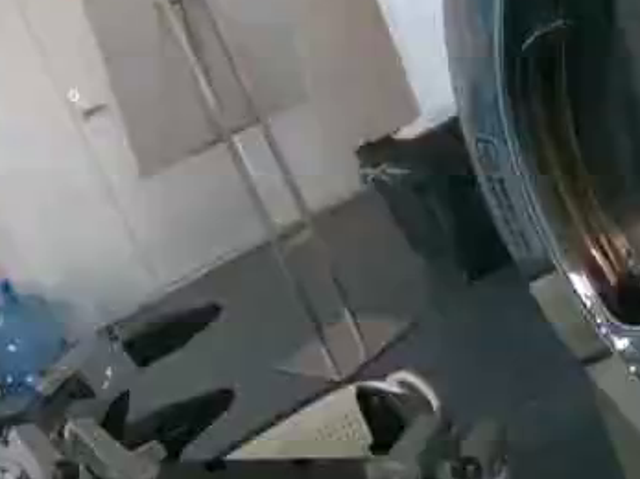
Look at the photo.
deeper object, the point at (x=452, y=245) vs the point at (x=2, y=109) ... The point at (x=2, y=109)
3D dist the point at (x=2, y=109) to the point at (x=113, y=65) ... 6.2 feet
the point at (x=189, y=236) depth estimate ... 10.6 feet
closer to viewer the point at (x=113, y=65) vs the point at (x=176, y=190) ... The point at (x=113, y=65)
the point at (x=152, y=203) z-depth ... 10.3 feet
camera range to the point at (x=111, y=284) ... 10.1 feet
